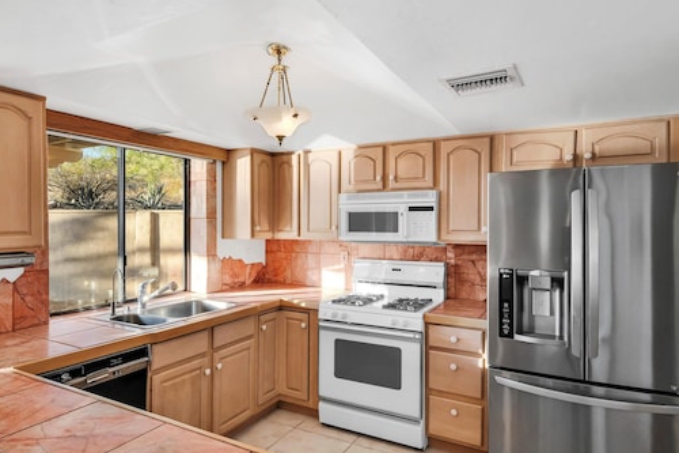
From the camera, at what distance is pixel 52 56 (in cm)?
173

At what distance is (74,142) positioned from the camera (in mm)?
2726

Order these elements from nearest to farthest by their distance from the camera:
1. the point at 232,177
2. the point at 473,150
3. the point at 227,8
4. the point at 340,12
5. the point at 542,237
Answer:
the point at 340,12
the point at 227,8
the point at 542,237
the point at 473,150
the point at 232,177

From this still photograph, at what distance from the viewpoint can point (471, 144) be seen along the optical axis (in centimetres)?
298

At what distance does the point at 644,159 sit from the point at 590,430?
1.50 metres

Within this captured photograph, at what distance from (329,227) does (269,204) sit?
60 cm

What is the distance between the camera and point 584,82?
1.95m

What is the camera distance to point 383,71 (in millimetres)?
2041

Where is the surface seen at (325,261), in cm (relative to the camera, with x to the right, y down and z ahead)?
(-13, 31, 385)

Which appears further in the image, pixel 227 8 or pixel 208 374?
pixel 208 374

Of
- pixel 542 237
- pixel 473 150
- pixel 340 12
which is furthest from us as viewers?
pixel 473 150

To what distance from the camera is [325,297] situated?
11.1 ft

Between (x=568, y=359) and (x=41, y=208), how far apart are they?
2676 mm

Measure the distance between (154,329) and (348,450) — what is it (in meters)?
1.41

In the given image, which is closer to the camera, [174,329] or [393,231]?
[174,329]

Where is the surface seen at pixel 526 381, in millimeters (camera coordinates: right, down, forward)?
(969, 805, 2317)

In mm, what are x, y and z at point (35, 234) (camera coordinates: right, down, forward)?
(-1458, 40, 2120)

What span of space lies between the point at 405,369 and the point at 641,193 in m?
1.59

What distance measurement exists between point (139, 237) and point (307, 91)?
1.63 metres

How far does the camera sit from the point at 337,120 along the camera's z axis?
2947 millimetres

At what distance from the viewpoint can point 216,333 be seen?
273 cm

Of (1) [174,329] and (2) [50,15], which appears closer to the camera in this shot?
(2) [50,15]

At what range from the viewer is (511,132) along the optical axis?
2.87 meters
